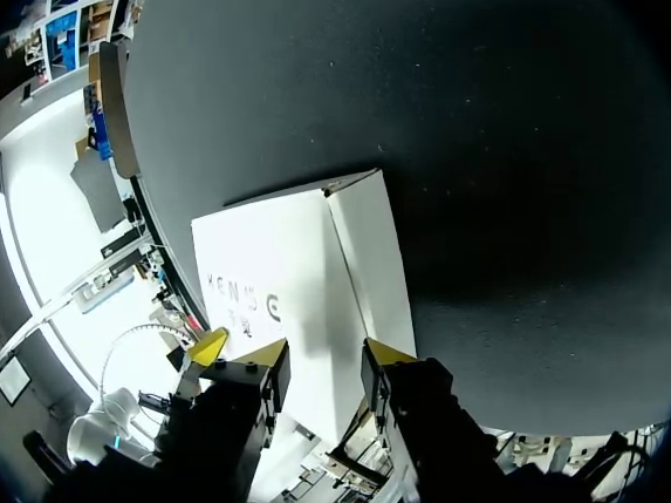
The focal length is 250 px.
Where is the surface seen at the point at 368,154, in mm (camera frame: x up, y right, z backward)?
(49, 17, -116)

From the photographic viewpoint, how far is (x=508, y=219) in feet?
0.28

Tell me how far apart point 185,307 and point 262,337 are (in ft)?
4.57

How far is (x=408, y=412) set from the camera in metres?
0.06

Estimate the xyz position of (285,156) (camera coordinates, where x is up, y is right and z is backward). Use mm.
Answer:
(63, -33, -152)

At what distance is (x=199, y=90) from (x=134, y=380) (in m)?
3.77

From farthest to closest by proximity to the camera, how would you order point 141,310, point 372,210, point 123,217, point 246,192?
point 141,310 > point 123,217 > point 246,192 > point 372,210

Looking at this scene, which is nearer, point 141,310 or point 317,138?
point 317,138

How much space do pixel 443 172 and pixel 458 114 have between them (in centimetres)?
2.7

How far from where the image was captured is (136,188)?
0.95m

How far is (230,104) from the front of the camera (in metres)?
0.16

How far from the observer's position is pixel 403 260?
0.13 meters

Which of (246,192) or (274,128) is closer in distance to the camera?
(274,128)

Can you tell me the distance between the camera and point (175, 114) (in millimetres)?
231

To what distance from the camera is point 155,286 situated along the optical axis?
2.50m

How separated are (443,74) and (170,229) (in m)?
0.61

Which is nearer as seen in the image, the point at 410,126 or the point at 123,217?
the point at 410,126

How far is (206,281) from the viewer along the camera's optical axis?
216 mm

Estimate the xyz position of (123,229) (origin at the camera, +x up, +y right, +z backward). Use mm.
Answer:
(273, -2463, -2082)

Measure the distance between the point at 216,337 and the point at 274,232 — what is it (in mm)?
138

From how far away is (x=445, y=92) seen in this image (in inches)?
3.07

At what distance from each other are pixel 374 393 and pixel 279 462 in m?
5.24

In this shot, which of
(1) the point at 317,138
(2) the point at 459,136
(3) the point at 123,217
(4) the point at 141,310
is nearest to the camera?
(2) the point at 459,136
